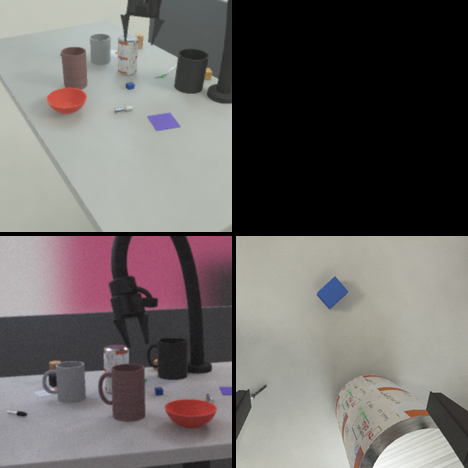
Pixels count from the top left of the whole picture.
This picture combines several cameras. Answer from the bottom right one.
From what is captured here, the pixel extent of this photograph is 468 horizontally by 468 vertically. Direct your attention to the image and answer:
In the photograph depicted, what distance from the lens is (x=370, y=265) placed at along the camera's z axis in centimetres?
22.3

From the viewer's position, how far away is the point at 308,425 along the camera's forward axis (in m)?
0.224

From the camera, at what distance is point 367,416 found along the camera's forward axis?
136 millimetres

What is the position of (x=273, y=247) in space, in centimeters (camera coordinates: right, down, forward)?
(-7.3, -9.7, 20.6)

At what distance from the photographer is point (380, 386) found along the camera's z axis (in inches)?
6.95

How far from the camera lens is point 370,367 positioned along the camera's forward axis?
23.0 cm

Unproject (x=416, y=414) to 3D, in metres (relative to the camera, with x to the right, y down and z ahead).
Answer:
(0.031, 0.030, 0.117)

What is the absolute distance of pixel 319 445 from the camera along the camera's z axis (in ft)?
0.748

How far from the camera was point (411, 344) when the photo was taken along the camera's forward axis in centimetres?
23.5

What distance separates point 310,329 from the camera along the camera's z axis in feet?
0.714

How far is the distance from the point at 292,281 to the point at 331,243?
0.051m

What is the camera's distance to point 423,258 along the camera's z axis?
23.1 cm

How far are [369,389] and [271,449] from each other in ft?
0.408

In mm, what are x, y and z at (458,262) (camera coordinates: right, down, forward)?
(100, -85, 237)

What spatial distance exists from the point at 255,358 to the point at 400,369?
0.142 metres

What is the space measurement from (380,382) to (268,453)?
13.3 cm
